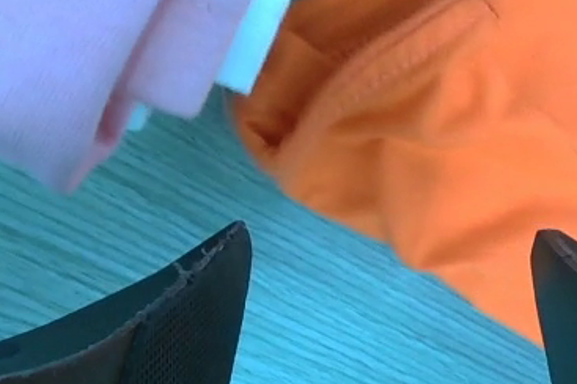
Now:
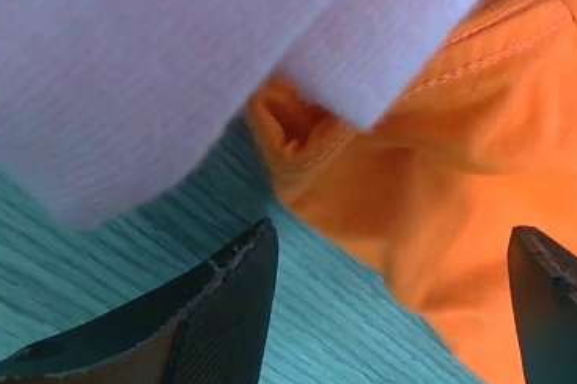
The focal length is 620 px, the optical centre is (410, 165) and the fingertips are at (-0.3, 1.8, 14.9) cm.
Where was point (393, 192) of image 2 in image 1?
[375, 174]
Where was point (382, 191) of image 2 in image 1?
[365, 175]
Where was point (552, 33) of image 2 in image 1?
[471, 26]
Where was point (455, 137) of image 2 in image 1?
[409, 124]
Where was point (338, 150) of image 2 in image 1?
[312, 149]
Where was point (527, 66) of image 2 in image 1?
[450, 57]
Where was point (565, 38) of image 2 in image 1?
[486, 27]
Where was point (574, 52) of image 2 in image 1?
[501, 36]
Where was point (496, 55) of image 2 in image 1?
[422, 54]
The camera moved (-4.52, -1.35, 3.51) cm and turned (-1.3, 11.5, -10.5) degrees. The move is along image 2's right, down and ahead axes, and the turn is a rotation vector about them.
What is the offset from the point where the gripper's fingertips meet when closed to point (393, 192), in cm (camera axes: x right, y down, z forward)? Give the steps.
Same point in image 1: (375, 174)
Lens distortion: small
With the camera's turn undone = (375, 174) rotated by (1.3, -11.5, 10.5) degrees = (248, 142)
Shift in x = 248 - 393 = -145 px
Pixels from centre = 248 - 410 = -162 px
Depth = (focal length · move right - pixels from centre · move ahead) / shift = (620 · (-4.52) - (-162) · 3.51) / (-145) = (-2802.4 - (-568.62)) / (-145) = -2233.78 / (-145) = 15.4 cm
Right of the camera = (x - centre x) · depth / focal length = (393 - 410) · 15.4 / 620 = -0.4 cm
Down from the camera = (y - centre y) · depth / focal length = (192 - 165) · 15.4 / 620 = 0.7 cm
Offset = (right, down, depth) - fingertips = (-0.4, 0.7, 15.4) - (-0.3, 1.8, 14.9) = (-0.1, -1.1, 0.5) cm
If I closed now, would that point be between the fingertips? maybe
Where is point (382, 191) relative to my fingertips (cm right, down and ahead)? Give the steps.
Same point in image 1: (365, 175)
Lens distortion: small
With the camera's turn undone = (365, 175) rotated by (1.3, -11.5, 10.5) degrees = (237, 141)
Shift in x = 237 - 382 = -145 px
Pixels from centre = 237 - 410 = -173 px
Depth = (focal length · move right - pixels from centre · move ahead) / shift = (620 · (-4.52) - (-173) · 3.51) / (-145) = (-2802.4 - (-607.23)) / (-145) = -2195.17 / (-145) = 15.1 cm
Right of the camera = (x - centre x) · depth / focal length = (382 - 410) · 15.1 / 620 = -0.7 cm
Down from the camera = (y - centre y) · depth / focal length = (191 - 165) · 15.1 / 620 = 0.6 cm
Offset = (right, down, depth) - fingertips = (-0.7, 0.6, 15.1) - (-0.3, 1.8, 14.9) = (-0.4, -1.2, 0.2) cm
If I closed now, would that point be between the fingertips? maybe
